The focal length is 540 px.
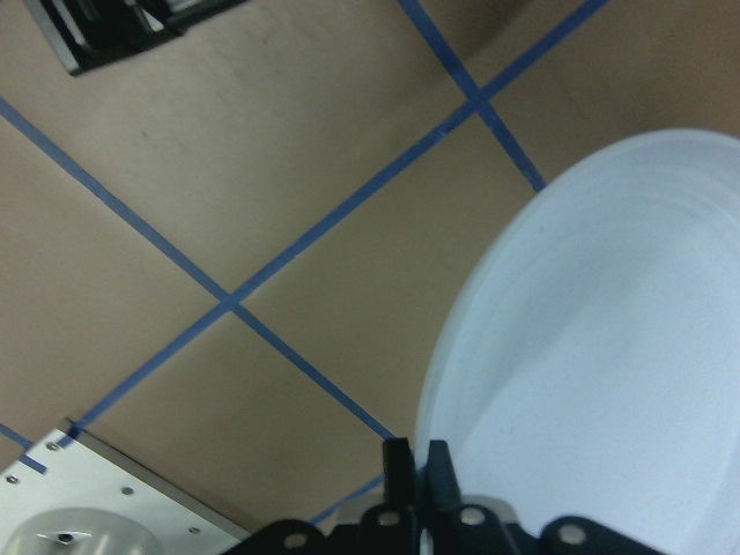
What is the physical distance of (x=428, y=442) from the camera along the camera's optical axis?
0.156 m

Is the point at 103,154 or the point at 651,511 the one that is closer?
the point at 651,511

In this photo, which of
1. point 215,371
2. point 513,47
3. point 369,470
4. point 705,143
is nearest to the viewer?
point 705,143

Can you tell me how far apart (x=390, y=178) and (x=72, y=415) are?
345mm

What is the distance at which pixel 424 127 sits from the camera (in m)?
0.373

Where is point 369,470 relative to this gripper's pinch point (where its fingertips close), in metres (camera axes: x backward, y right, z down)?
(-0.369, -0.016, 0.130)

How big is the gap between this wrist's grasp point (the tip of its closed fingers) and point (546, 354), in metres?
0.062

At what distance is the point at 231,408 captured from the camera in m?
0.479

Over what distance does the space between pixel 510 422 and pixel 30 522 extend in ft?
1.675

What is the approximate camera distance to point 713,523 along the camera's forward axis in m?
0.222

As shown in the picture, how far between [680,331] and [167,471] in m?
0.468

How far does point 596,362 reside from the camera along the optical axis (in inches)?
7.54

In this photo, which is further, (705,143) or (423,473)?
(705,143)

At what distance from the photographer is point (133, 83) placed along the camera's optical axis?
1.130 ft

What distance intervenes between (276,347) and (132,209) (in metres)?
0.156

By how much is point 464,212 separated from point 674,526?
247 millimetres

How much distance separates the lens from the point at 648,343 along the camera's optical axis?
7.71 inches

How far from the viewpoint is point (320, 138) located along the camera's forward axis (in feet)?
1.216

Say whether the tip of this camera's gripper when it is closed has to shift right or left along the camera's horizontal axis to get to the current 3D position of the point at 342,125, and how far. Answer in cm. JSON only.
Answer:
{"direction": "left", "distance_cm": 3.3}

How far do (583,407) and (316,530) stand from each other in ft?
0.404

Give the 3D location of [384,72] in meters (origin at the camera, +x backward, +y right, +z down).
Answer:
(-0.353, 0.007, -0.137)

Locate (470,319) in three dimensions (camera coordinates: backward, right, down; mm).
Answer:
(-171, 31, 13)

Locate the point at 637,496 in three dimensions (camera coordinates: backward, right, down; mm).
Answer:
(-213, 105, 86)

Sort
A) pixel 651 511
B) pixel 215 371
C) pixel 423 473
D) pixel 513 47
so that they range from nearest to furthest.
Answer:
pixel 423 473 < pixel 651 511 < pixel 513 47 < pixel 215 371

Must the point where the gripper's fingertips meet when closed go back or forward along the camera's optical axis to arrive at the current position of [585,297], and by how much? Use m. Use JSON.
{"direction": "forward", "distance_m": 0.023}

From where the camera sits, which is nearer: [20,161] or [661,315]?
[661,315]

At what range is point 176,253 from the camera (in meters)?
0.404
